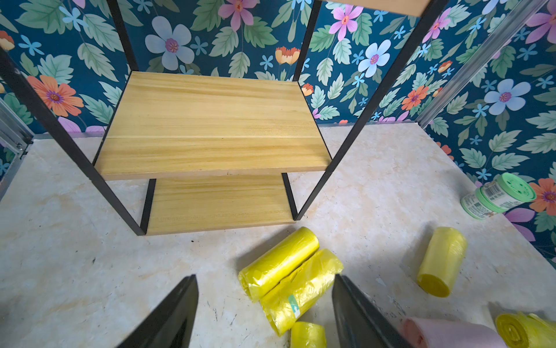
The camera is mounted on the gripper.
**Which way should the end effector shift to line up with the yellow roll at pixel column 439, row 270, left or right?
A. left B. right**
B

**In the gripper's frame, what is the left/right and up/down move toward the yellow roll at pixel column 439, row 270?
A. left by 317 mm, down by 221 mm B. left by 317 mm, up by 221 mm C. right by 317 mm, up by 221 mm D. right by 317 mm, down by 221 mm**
D

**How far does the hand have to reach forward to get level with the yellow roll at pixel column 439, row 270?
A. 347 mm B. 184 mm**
B

